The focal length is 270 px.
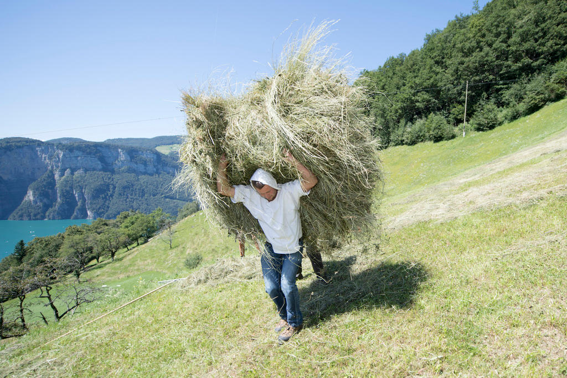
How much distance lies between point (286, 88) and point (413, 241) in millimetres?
4278

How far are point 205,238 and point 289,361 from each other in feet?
159

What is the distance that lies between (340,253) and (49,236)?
55.2 metres

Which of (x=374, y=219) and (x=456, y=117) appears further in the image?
(x=456, y=117)

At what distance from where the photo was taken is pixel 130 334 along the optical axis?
15.2ft

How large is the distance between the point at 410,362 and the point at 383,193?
238 centimetres

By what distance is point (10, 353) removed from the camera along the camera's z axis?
503 centimetres

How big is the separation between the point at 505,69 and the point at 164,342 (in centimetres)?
5505

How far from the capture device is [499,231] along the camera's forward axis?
4.79 meters

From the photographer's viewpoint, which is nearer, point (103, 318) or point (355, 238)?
point (355, 238)

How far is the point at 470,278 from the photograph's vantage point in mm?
3648

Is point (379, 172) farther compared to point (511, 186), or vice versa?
point (511, 186)

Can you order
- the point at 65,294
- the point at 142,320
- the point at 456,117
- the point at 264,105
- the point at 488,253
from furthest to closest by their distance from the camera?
the point at 456,117 → the point at 65,294 → the point at 142,320 → the point at 488,253 → the point at 264,105

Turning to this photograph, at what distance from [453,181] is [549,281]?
11.9m

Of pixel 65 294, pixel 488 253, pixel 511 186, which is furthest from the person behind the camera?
pixel 65 294

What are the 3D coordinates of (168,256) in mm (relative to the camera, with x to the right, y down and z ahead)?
(-20992, 12342, 50125)

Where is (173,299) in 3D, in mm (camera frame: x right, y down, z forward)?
(-2405, 2424, 6004)

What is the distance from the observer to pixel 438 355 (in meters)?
2.55

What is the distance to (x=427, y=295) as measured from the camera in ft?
11.8

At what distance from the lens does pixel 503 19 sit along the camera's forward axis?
44.1 meters

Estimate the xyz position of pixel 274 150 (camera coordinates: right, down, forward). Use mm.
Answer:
(-102, -453, 3252)

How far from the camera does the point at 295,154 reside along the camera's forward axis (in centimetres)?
327

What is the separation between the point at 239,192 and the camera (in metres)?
3.61
